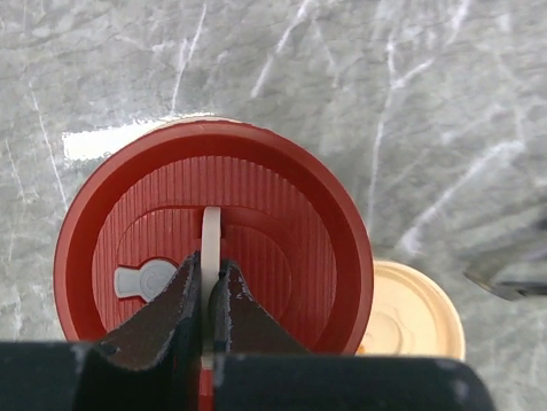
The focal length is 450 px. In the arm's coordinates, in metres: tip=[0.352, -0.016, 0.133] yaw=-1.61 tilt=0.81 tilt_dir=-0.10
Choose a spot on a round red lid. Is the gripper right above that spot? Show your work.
Round red lid: pixel (211, 240)
Going straight down, the gripper lands at: (211, 229)
Gap right in the picture: about 0.000 m
Gap up in the picture: about 0.010 m, after correcting for the viewing angle (in raw pixels, the point is below the landing spot)
Picture right, in the arm's axes = (cos(yaw), sin(yaw)) = (cos(-1.61), sin(-1.61)) = (-0.039, -0.999)
Picture up, in the arm's axes = (-sin(yaw), cos(yaw)) = (0.999, -0.039)
Move = gap right * picture right + gap up * picture up = 0.000 * (-0.039, -0.999) + 0.010 * (0.999, -0.039) = (0.010, 0.000) m
Target = tip + move = (0.352, -0.016) + (0.010, 0.000) = (0.362, -0.016) m
Distance to move = sqrt(0.010^2 + 0.000^2) = 0.010 m
Lined up (within 0.02 m)? 0.010 < 0.02, so yes
